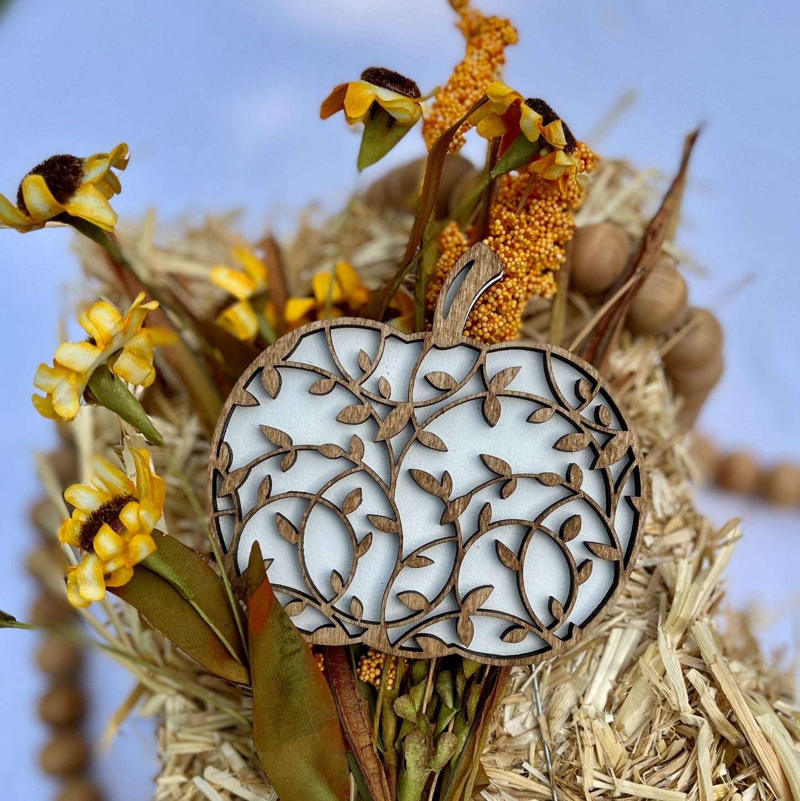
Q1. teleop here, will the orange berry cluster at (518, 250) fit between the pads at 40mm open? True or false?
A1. True.

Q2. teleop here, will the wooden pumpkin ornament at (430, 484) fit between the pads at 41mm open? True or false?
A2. False.

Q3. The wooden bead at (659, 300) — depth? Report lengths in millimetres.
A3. About 302mm.

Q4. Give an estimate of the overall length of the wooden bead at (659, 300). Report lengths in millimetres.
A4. About 21mm.

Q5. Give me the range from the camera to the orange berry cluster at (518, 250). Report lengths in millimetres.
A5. About 253mm.

